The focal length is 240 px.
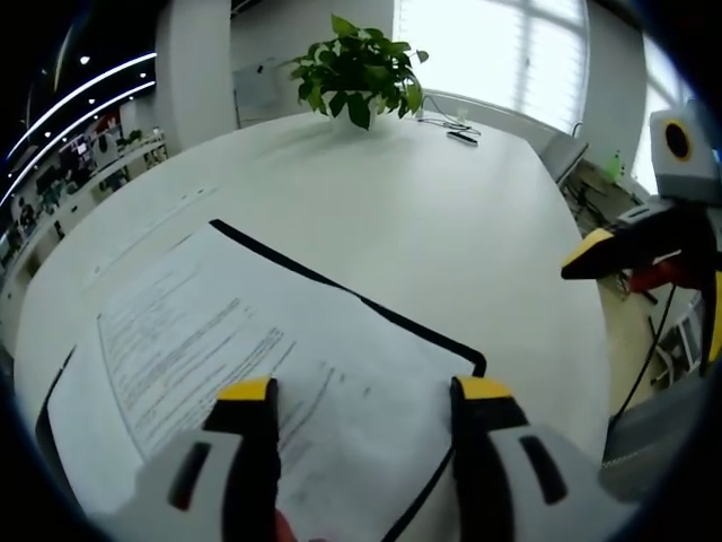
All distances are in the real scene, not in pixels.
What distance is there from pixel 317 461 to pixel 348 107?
25.72 inches

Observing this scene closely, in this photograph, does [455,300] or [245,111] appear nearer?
[455,300]

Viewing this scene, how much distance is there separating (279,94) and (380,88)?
2665mm

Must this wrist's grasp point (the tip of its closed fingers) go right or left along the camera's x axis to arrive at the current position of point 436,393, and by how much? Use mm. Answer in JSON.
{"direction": "right", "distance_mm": 37}

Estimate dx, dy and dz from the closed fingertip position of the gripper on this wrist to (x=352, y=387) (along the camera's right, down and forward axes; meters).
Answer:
(-0.010, 0.005, 0.004)

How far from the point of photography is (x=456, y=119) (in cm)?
124.4

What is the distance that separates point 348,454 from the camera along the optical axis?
0.092 metres

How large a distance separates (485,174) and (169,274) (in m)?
0.532

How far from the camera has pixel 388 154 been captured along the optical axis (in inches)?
17.47

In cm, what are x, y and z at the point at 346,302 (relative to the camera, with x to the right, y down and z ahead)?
(-1.2, 2.1, 16.3)

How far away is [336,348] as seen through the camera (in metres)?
0.137

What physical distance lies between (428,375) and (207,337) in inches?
5.77

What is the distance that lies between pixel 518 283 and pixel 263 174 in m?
0.403

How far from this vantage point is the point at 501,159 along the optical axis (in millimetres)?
532

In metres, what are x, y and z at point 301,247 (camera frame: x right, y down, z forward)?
(-0.059, -0.022, 0.218)

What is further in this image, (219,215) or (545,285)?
(219,215)

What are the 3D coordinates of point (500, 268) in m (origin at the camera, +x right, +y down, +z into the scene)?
(0.135, -0.003, 0.208)

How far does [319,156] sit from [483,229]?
333 mm

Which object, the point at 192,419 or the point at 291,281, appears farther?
the point at 291,281

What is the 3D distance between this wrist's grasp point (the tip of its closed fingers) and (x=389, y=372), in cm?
1.5

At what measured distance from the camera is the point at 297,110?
88.76 inches

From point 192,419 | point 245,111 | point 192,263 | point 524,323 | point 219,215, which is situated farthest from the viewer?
point 245,111

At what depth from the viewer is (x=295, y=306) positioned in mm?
158

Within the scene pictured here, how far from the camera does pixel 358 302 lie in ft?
0.536

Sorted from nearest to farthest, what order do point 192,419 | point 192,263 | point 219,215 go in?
point 192,419 → point 192,263 → point 219,215

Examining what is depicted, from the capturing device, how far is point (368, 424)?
10.4 centimetres

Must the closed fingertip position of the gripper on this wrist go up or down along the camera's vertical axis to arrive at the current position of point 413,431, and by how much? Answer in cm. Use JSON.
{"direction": "down", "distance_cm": 2.4}
